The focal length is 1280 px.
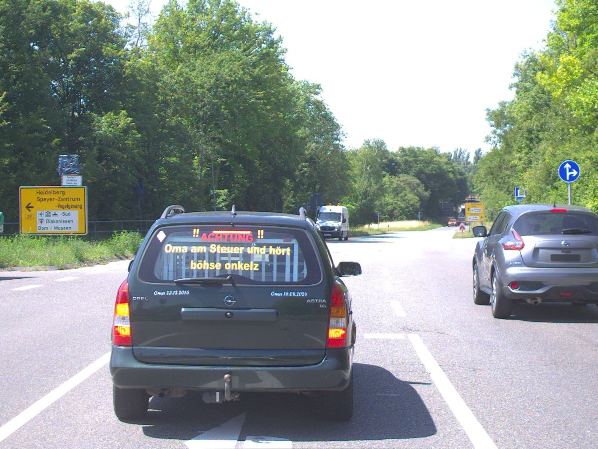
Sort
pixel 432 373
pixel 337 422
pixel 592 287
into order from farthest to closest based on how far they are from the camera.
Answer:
pixel 592 287
pixel 432 373
pixel 337 422

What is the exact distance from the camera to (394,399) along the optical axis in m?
10.2

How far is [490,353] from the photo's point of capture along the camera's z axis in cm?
1348

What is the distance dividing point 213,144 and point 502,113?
18.5 m

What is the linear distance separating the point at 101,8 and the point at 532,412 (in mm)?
62249

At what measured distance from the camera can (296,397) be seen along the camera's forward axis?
322 inches

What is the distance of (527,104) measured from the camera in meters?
68.4

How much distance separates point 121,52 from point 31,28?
10.8 metres

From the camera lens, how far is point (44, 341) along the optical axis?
1406 cm

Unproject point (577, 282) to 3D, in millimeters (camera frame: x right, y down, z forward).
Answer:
(3466, 716, 15910)

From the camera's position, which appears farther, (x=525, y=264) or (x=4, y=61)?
(x=4, y=61)

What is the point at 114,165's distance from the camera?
6311 centimetres

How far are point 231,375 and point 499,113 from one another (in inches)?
2728

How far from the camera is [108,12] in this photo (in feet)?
228

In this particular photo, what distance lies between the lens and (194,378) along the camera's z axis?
8008 millimetres

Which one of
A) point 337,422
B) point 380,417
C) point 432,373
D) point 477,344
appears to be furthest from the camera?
point 477,344

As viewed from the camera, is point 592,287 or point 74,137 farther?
point 74,137

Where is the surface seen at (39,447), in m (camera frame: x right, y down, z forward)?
(-1.62, 1.39, 8.04)

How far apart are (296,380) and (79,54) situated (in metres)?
56.8

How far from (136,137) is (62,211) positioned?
29.2m

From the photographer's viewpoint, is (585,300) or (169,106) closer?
(585,300)

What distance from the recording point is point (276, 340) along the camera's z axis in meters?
8.00

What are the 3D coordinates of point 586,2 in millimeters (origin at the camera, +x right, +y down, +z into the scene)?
(10815, -8293, 48142)
